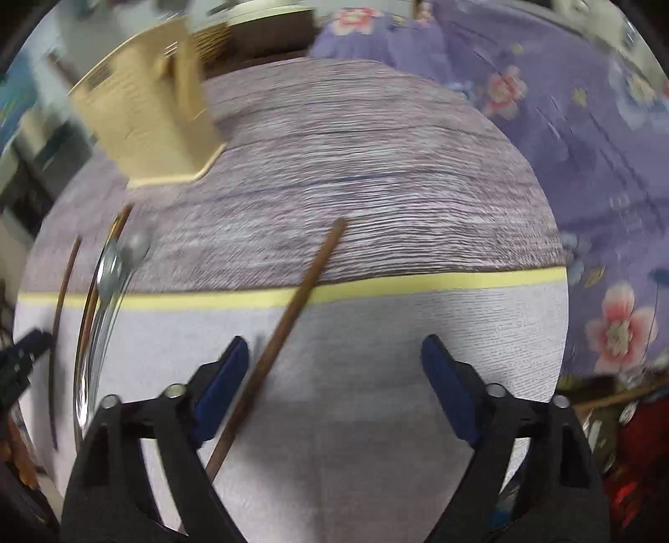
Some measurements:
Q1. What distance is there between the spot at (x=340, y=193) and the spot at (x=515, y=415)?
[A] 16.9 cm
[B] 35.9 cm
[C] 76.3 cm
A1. [A]

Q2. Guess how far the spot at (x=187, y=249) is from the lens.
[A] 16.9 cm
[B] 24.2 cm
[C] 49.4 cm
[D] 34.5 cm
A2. [A]

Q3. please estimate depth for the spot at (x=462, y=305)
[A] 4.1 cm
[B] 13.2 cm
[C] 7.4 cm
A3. [B]

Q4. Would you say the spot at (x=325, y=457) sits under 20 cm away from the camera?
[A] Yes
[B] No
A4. [A]

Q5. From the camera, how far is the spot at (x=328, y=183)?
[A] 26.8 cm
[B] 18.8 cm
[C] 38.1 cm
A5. [B]

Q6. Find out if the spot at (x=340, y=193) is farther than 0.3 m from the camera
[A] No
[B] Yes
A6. [A]

